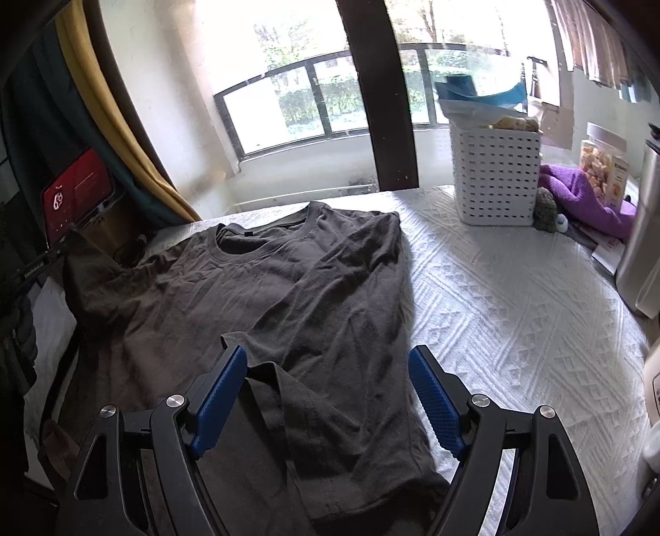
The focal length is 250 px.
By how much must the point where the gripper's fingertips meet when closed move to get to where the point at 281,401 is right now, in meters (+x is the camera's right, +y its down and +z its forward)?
(-0.030, 0.039, 0.016)

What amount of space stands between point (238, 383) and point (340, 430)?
71mm

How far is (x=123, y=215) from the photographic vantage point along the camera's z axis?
0.399 m

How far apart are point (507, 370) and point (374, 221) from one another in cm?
17.9

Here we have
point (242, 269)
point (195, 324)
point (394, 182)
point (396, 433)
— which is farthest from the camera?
point (394, 182)

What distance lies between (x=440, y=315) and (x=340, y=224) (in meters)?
0.169

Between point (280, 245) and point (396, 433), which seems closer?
point (396, 433)

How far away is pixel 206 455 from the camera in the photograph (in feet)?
0.459

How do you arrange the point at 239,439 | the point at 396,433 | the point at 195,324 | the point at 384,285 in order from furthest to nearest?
the point at 195,324 > the point at 384,285 > the point at 239,439 > the point at 396,433

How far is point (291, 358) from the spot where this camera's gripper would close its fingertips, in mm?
61

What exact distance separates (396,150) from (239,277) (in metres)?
0.295

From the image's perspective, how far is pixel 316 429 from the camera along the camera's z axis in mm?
128

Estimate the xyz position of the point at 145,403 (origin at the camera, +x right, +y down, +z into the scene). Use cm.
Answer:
(-18.0, 12.0, 18.1)

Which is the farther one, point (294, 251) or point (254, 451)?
point (294, 251)

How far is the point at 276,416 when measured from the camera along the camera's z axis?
138 mm

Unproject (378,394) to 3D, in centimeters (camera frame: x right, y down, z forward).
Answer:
(3.1, 7.1, 14.5)

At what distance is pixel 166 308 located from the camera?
0.897 ft

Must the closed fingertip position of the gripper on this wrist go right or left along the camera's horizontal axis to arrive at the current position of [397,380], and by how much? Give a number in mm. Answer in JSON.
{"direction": "right", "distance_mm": 43}

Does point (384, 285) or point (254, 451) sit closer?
point (254, 451)

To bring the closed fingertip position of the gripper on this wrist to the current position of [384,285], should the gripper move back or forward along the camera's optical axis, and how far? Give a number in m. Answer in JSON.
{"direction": "forward", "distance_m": 0.073}

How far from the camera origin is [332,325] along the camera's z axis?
0.196 meters

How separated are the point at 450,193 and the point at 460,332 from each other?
0.744 ft

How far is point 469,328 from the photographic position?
0.169 meters

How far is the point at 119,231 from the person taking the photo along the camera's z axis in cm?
39.0

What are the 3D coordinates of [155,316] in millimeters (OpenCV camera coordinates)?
(-221, 44, 269)

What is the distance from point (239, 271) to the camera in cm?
29.0

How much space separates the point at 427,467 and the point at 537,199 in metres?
0.284
